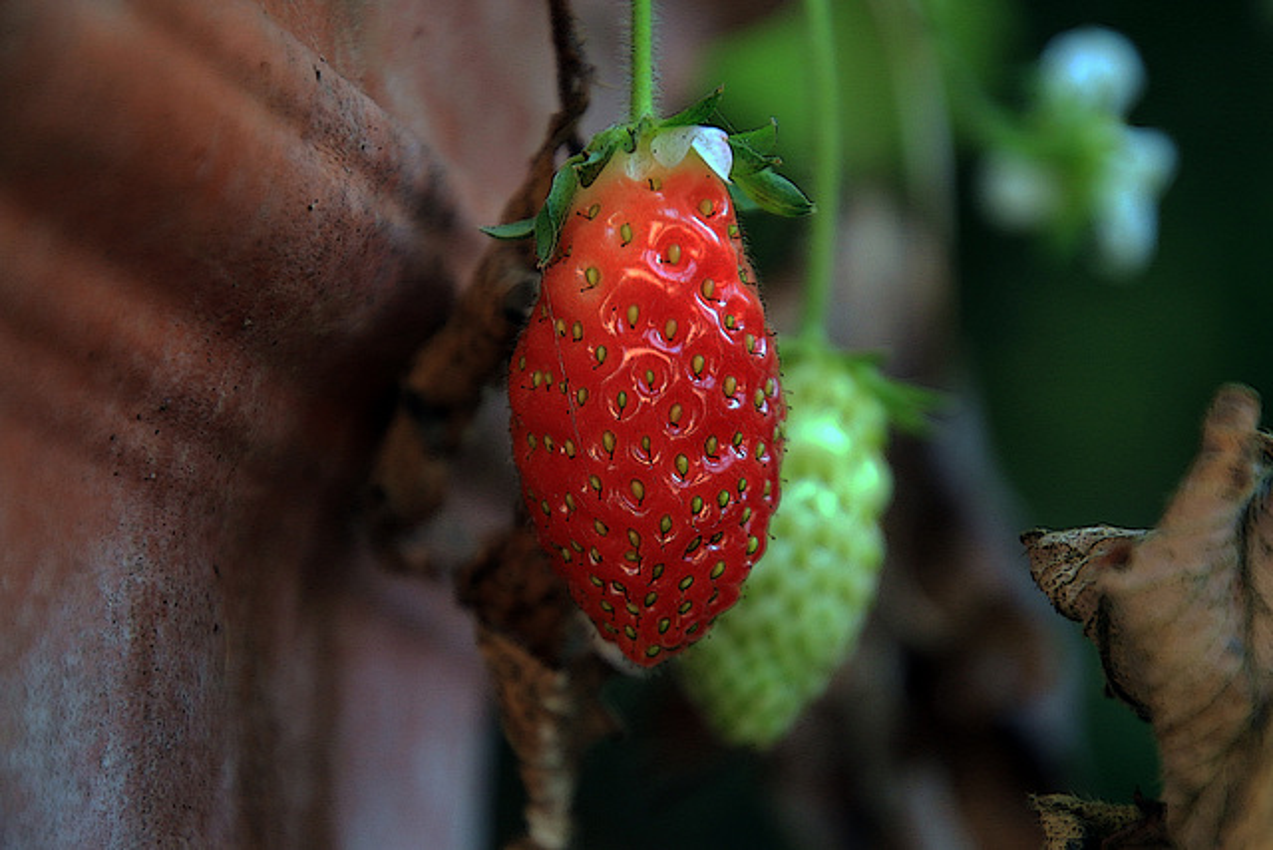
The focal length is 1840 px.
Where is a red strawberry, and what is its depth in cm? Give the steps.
Position in the image: (649, 399)
Edge pixels: (649, 132), (649, 665)
Span in pixels = 665 - 132 = 533 px
Real span ≈ 3.9 cm
Depth = focal length * real span / span in pixels = 1840 * 3.9 / 533 = 13.5 cm
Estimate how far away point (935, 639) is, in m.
0.232
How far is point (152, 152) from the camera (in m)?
0.122
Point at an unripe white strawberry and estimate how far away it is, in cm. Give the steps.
Position in the image: (804, 560)
Edge pixels: (748, 743), (864, 361)
Span in pixels = sqrt((864 - 748)^2 + (743 - 361)^2) = 399 px
Real span ≈ 3.7 cm
Depth = focal length * real span / span in pixels = 1840 * 3.7 / 399 = 17.1 cm
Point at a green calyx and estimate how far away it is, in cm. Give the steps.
Position in the image: (641, 136)
Edge pixels: (486, 227), (780, 160)
Span in pixels = sqrt((780 - 486)^2 + (227 - 160)^2) = 302 px
Real span ≈ 2.2 cm
Depth = focal length * real span / span in pixels = 1840 * 2.2 / 302 = 13.4 cm
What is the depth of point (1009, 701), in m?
0.228
